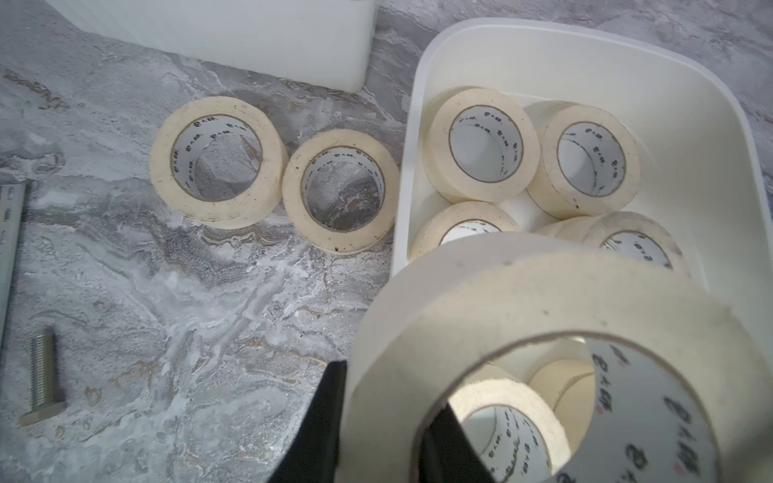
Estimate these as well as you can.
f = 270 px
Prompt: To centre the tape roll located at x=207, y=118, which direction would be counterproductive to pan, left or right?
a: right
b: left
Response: a

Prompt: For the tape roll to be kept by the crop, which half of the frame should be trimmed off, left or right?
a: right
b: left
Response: a

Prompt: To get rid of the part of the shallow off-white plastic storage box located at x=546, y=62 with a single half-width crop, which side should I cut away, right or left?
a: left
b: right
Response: b

